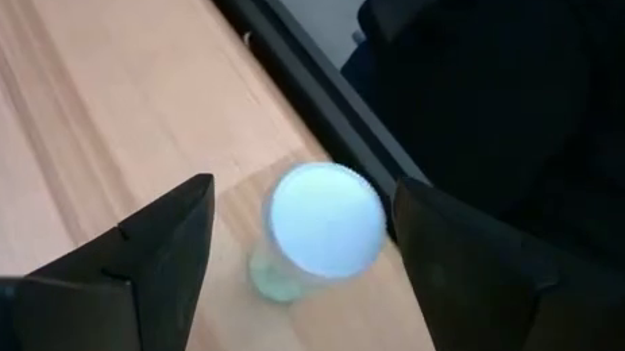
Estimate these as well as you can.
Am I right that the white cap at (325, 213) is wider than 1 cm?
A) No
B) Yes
B) Yes
